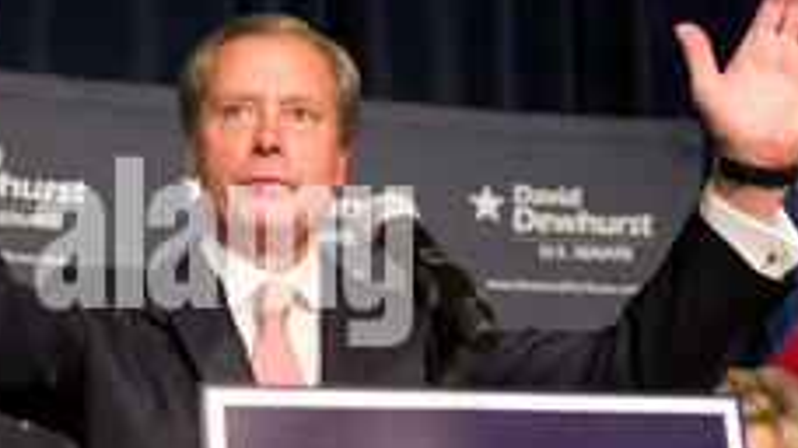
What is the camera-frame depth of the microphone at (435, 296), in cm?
145.0
